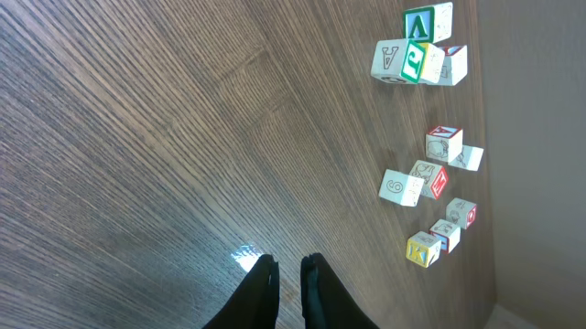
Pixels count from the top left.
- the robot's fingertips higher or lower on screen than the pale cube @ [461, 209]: Lower
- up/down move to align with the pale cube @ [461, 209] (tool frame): Down by 6.7 in
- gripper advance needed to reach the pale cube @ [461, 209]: 11.1 in
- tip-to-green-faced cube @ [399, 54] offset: Right by 3.4 in, up by 1.9 in, forward by 7.2 in
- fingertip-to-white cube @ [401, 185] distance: 8.8 in
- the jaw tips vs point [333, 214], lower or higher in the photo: Lower
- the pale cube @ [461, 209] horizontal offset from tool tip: Right by 9.4 in
